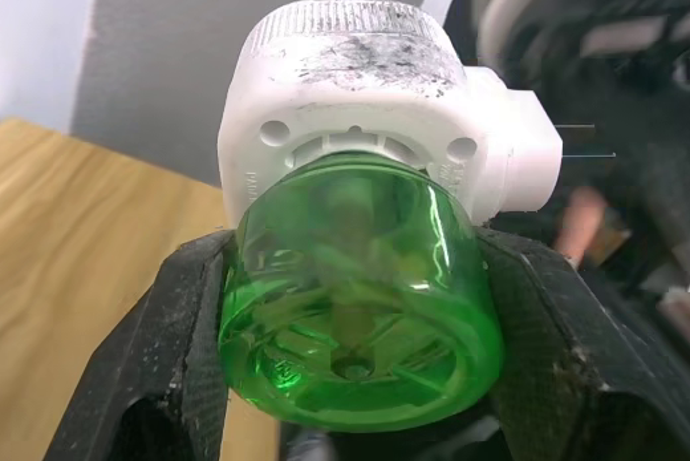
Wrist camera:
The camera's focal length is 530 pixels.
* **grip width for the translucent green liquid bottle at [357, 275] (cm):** 4.1
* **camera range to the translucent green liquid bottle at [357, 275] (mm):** 69
